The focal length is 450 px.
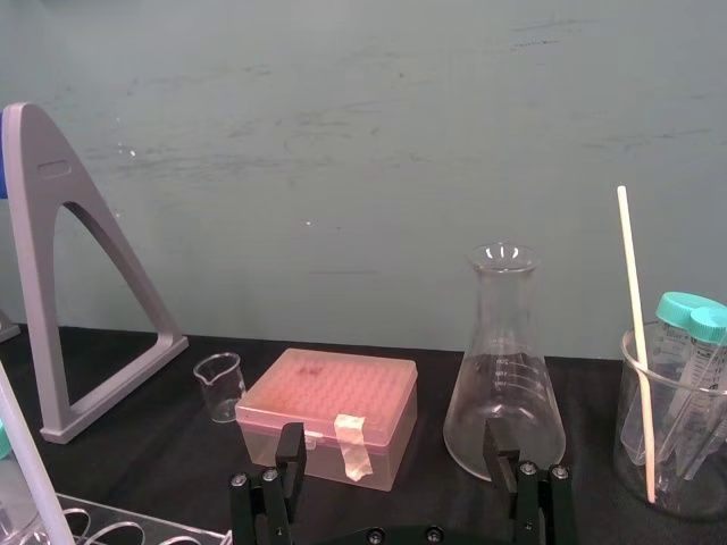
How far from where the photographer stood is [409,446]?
339 mm

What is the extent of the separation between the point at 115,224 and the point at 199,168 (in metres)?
0.361

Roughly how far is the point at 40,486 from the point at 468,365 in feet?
0.768

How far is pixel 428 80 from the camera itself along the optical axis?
0.592 meters

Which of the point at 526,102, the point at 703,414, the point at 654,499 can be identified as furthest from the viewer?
the point at 526,102

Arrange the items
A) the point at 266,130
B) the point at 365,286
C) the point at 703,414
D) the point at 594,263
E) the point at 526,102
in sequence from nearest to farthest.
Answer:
the point at 703,414
the point at 526,102
the point at 594,263
the point at 266,130
the point at 365,286

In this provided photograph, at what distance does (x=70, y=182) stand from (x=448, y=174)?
1.483ft

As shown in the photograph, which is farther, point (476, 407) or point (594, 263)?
point (594, 263)

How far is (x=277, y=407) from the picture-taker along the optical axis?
0.317m

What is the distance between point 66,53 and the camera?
749 mm

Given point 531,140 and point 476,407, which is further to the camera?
point 531,140

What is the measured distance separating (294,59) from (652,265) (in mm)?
571

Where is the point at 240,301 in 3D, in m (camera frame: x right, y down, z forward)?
(-0.245, 0.042, 0.857)

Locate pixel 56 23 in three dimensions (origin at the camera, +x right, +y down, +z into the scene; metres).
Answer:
(-0.514, -0.423, 0.732)

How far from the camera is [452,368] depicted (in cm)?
42.1

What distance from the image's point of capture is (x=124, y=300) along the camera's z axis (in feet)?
3.152

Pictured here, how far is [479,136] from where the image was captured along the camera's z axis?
60.1 cm

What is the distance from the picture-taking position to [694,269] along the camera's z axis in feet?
1.910

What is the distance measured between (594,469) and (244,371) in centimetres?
32.5

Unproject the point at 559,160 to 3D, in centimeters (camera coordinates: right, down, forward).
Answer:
(25.0, -15.6, 58.1)

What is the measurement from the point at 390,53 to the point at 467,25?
0.341 feet

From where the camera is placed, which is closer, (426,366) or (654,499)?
(654,499)

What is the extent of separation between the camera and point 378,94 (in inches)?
24.39
